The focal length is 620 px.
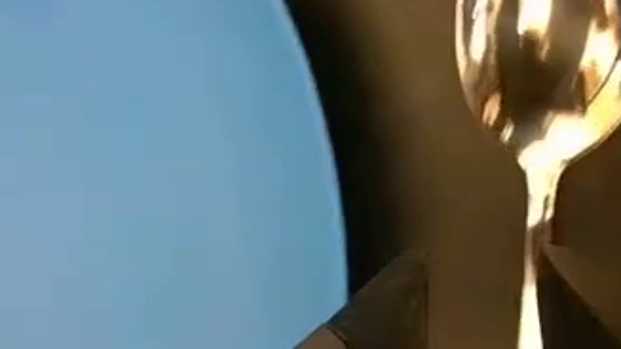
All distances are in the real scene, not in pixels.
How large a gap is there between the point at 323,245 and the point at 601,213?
58 mm

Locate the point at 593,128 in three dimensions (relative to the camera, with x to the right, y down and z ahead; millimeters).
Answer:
(49, -8, 100)

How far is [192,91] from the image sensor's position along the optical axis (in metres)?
0.15

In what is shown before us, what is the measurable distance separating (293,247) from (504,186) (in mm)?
49

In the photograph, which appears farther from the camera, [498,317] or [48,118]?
[48,118]

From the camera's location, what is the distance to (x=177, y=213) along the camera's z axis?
0.16 meters

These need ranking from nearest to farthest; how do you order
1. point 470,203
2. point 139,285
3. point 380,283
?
point 380,283 → point 470,203 → point 139,285

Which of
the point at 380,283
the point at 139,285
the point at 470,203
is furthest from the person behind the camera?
the point at 139,285

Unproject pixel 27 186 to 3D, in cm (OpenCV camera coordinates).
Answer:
(-7.8, 0.3, 18.8)

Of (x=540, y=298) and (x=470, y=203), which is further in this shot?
(x=470, y=203)

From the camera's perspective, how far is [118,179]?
0.562 ft

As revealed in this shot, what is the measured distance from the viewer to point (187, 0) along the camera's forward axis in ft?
0.49

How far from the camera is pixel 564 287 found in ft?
0.27

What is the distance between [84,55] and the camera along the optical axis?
170mm

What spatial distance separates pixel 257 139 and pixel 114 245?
0.182 ft

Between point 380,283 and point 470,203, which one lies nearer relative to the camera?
point 380,283

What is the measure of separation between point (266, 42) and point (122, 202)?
0.07 m

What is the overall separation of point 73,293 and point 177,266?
0.04 metres

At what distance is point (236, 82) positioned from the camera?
0.483ft

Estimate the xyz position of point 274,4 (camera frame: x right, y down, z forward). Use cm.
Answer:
(-0.7, -3.5, 12.8)

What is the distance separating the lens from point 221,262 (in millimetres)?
159

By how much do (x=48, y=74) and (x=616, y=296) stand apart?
6.11 inches

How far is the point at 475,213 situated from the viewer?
130 millimetres
